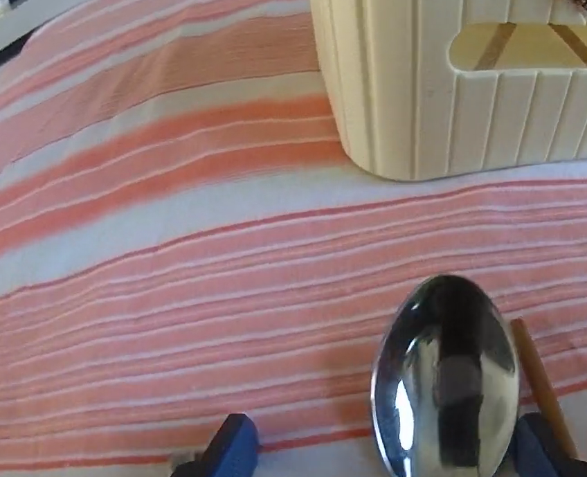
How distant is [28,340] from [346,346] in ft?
0.45

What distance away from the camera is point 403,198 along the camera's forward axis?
15.6cm

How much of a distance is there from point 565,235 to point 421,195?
56 mm

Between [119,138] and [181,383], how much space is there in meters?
0.15

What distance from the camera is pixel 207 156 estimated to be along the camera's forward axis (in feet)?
0.63

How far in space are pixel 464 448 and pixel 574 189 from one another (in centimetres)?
11.7

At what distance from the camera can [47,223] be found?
0.643 ft

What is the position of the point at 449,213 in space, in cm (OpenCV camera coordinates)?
(5.6, -1.0, 14.8)

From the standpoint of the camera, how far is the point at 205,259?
157mm

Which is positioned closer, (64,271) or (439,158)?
(439,158)

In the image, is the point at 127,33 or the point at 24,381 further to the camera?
the point at 127,33

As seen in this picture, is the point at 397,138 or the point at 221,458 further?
the point at 397,138

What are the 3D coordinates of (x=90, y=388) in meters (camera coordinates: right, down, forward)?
(-0.076, 0.049, 0.136)

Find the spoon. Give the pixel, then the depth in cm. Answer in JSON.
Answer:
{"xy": [444, 377], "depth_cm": 9.4}

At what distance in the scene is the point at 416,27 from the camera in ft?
0.36

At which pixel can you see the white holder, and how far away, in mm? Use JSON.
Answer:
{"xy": [496, 32], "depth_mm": 110}

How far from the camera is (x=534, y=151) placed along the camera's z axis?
0.15 meters

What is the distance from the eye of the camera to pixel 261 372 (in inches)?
4.99

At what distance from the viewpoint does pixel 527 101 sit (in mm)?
131
